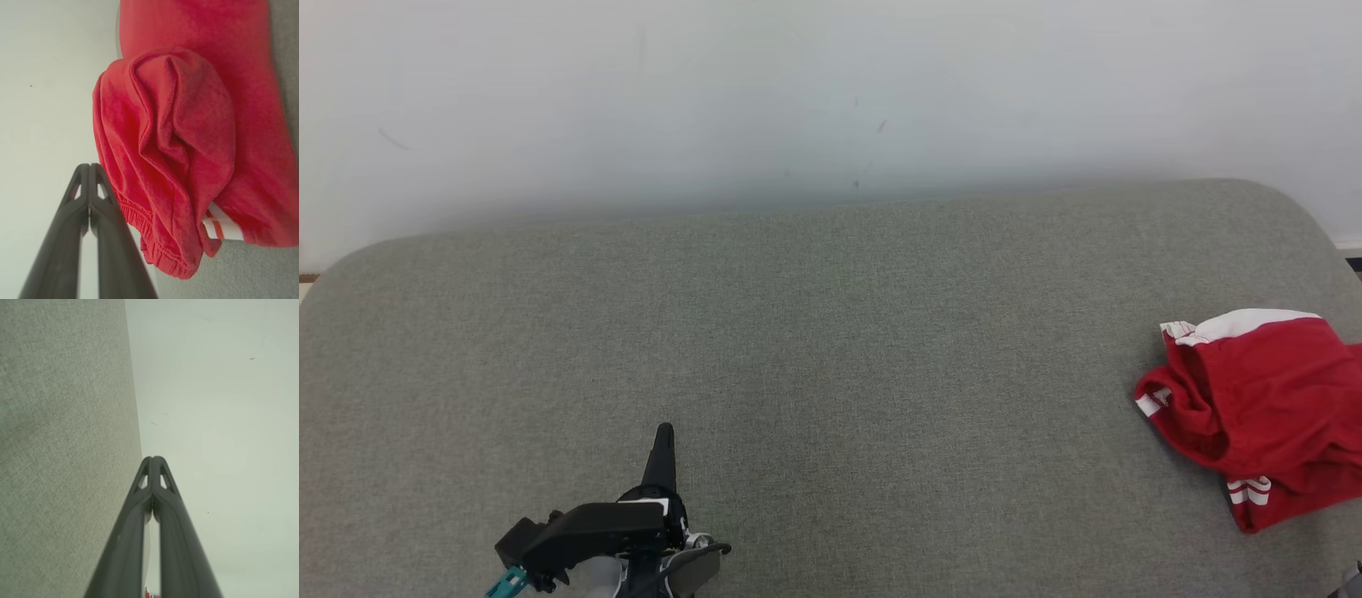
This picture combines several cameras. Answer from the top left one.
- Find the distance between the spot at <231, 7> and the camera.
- 155mm from the camera.
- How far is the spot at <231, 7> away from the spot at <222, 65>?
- Around 37mm.
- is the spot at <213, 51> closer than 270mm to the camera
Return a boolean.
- true
